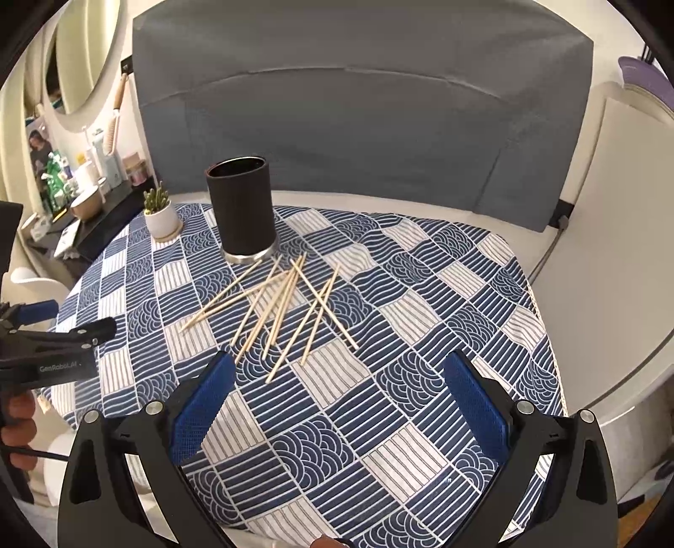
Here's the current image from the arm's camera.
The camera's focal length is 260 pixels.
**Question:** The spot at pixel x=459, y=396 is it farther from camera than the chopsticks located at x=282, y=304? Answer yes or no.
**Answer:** no

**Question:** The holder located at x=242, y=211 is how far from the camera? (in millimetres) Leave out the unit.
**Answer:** 381

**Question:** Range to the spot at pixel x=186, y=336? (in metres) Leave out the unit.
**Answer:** 0.33

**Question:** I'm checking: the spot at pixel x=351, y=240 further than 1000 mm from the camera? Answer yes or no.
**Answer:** no

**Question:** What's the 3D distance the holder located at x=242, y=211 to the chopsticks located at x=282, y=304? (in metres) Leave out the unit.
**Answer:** 0.16

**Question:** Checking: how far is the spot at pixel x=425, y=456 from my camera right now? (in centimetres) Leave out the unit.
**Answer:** 23

